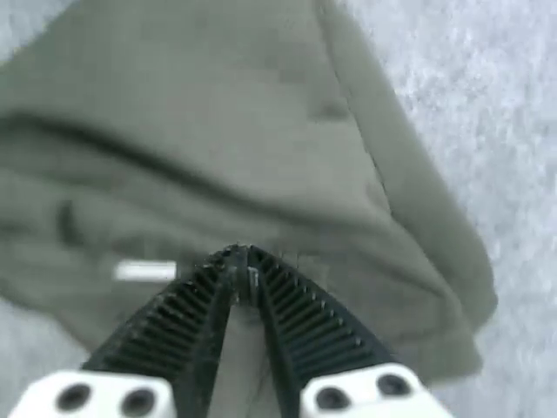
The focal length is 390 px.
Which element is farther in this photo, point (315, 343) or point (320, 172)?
point (320, 172)

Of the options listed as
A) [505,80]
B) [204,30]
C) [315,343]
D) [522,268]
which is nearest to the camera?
[315,343]

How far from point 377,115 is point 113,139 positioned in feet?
0.31

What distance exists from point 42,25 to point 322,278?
13.5 cm

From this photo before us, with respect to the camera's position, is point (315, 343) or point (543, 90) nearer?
point (315, 343)

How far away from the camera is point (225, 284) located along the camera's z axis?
11.4 cm

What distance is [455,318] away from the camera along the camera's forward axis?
16.6 centimetres

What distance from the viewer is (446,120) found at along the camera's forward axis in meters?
0.15

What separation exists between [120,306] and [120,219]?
37mm

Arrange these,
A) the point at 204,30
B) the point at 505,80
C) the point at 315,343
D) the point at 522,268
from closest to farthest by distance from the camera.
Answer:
the point at 315,343 < the point at 204,30 < the point at 505,80 < the point at 522,268

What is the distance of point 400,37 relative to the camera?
144 millimetres

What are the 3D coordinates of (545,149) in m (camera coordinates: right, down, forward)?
(0.109, -0.022, 0.160)

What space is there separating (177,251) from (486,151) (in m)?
0.13

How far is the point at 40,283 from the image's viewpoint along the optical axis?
0.15 metres

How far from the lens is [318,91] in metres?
0.14

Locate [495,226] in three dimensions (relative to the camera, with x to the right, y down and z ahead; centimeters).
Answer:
(9.4, 1.0, 16.8)

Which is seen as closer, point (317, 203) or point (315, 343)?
point (315, 343)

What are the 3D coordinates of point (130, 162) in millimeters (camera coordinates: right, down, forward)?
(-51, -15, 141)

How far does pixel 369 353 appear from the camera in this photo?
0.285 feet

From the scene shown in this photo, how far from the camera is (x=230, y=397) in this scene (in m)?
0.18

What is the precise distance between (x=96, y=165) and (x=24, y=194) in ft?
0.09

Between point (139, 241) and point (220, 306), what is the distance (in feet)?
0.18

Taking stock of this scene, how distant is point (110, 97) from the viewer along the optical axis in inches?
5.21
